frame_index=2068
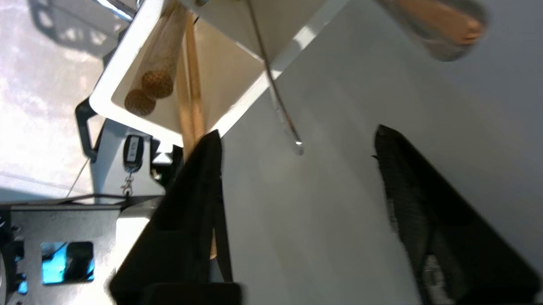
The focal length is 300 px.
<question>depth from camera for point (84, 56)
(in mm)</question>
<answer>742 mm.</answer>
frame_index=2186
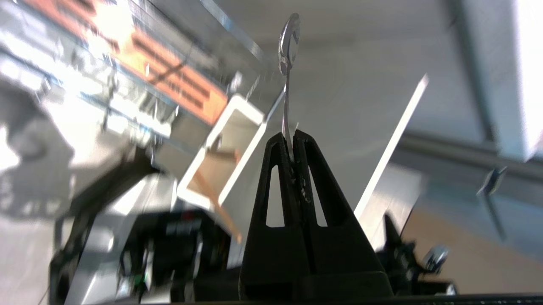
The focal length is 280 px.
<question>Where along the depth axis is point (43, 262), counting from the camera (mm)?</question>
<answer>792 mm.</answer>
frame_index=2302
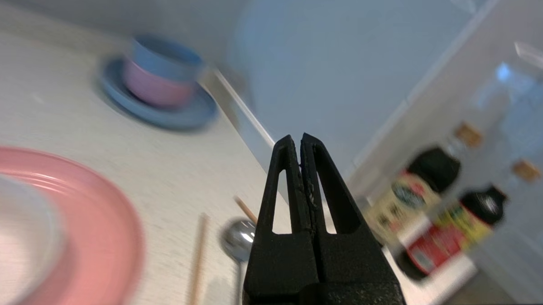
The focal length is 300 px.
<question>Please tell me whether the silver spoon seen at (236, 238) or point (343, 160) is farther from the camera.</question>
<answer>Point (343, 160).</answer>
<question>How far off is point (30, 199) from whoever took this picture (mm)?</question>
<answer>238 mm.</answer>
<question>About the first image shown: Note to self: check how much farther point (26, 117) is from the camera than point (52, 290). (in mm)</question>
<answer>452 mm.</answer>
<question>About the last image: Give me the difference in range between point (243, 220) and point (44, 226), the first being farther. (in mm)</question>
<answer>138 mm.</answer>
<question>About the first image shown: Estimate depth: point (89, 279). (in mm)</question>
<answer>373 mm.</answer>
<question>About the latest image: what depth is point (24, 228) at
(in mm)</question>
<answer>242 mm.</answer>
